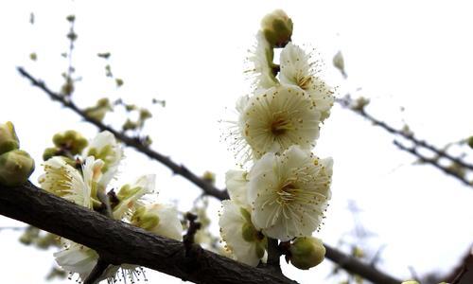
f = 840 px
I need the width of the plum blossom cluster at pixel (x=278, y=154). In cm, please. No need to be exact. 3 centimetres
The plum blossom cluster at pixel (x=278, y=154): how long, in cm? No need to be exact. 7 centimetres
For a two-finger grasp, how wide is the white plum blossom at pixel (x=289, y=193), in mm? 24 millimetres
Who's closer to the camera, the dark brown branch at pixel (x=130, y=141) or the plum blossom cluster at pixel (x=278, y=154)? The plum blossom cluster
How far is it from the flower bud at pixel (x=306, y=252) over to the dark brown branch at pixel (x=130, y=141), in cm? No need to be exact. 19 centimetres
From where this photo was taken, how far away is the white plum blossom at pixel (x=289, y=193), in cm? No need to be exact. 25 centimetres
